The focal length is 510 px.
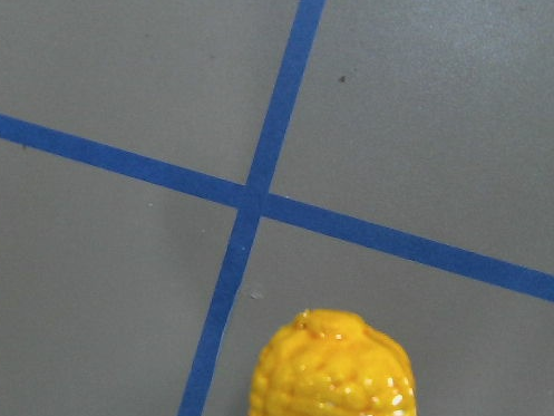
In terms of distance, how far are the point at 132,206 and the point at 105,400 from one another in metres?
0.085

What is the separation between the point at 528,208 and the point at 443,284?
0.148ft

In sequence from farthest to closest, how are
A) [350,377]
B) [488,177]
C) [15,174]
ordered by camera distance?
[15,174]
[488,177]
[350,377]

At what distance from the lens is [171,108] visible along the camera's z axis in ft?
0.716

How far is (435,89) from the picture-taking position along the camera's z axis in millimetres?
206

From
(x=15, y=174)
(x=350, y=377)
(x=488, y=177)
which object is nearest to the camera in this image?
(x=350, y=377)

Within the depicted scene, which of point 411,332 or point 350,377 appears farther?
point 411,332

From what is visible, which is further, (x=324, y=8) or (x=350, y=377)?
(x=324, y=8)

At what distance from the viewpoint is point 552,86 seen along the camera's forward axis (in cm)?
20.1

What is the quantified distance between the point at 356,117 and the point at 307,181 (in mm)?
32

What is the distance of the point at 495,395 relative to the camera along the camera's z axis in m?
0.203

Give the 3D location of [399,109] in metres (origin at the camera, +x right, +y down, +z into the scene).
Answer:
(0.049, -0.039, 0.208)

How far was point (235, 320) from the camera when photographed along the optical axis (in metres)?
0.215

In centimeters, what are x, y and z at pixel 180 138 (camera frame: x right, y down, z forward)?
(-4.1, -2.9, 21.8)

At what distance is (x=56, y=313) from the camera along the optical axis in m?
0.224

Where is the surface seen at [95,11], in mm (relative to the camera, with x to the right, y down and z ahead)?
(-77, -83, 222)

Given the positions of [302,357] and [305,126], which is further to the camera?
[305,126]

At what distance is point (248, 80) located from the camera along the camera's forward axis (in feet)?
0.704

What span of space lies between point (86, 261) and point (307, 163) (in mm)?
104

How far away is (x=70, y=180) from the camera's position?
22.3 centimetres

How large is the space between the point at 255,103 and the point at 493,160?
0.322ft

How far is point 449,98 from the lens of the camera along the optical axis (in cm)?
20.5

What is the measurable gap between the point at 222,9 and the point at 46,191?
0.354ft
